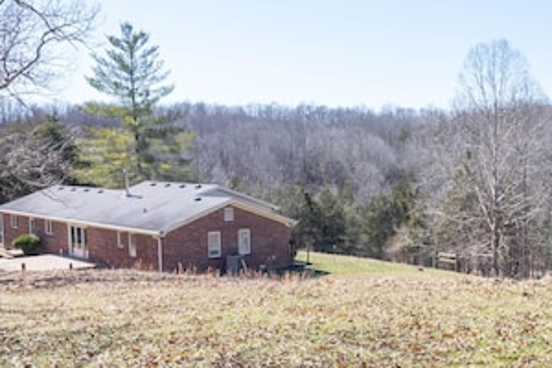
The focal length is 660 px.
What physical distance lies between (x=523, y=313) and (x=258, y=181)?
57188 millimetres

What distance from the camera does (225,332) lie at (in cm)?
948

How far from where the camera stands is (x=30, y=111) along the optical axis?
18.1 meters

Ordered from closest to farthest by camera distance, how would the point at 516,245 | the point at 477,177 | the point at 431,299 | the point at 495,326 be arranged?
the point at 495,326 < the point at 431,299 < the point at 477,177 < the point at 516,245

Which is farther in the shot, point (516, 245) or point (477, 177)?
point (516, 245)

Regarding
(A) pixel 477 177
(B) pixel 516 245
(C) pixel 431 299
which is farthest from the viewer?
(B) pixel 516 245

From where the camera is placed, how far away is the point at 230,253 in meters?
30.1

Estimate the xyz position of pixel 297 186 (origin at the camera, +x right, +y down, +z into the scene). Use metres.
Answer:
(1.54, 0.25, 45.16)

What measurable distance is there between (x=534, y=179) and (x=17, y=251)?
28.1 meters

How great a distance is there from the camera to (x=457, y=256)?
3510 cm

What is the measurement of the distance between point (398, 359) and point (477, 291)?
183 inches

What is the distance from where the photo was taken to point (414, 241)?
39658 mm

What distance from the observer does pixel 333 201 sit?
43.8m

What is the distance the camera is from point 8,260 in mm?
34459

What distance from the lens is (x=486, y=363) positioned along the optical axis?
7205 mm

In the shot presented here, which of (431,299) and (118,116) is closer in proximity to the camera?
(431,299)

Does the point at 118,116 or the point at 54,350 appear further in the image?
the point at 118,116

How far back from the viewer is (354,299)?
11.5 meters

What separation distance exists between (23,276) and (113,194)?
16.9 meters

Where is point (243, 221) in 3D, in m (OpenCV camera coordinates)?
(-1.39, 1.78, 30.74)

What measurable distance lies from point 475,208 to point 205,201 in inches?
499

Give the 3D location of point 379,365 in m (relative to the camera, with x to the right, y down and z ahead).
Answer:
(1.21, 2.12, 7.47)

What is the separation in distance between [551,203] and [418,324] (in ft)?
101
